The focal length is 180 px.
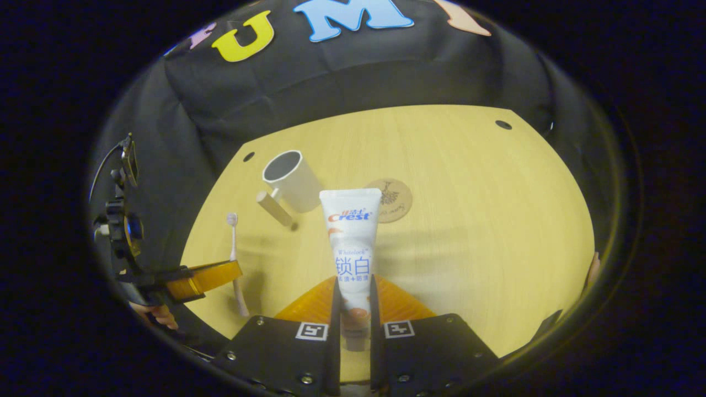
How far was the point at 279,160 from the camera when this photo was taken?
29.4 centimetres

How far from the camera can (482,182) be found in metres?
0.27

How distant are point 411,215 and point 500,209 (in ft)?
0.55

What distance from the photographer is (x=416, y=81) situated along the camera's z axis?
422 millimetres

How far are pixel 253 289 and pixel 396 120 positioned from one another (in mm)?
571

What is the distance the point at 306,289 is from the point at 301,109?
2.244 ft

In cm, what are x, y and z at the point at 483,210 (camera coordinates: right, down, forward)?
(21.8, 1.3, 23.8)

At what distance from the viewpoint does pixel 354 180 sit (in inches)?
13.58

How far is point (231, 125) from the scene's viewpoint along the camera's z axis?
2.087 feet

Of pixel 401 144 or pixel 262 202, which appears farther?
pixel 401 144

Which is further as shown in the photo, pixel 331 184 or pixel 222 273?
pixel 331 184

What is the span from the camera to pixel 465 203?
256 millimetres

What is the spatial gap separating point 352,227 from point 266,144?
60.3 cm

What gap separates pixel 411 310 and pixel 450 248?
0.18 metres

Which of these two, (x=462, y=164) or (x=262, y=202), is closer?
(x=262, y=202)

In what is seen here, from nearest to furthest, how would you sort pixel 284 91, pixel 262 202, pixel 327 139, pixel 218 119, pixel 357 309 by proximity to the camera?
pixel 357 309
pixel 262 202
pixel 327 139
pixel 284 91
pixel 218 119

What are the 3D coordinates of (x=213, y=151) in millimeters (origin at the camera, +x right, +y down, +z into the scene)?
(-845, -353, 769)

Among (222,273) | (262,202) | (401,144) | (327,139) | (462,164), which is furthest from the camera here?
(327,139)

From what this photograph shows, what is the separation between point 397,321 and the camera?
0.224 feet

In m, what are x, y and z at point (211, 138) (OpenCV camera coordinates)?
(-0.800, -0.415, 0.686)

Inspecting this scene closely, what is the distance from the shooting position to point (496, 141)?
1.003ft

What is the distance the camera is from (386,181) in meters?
0.32

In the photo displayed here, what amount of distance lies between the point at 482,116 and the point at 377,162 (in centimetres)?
41.1
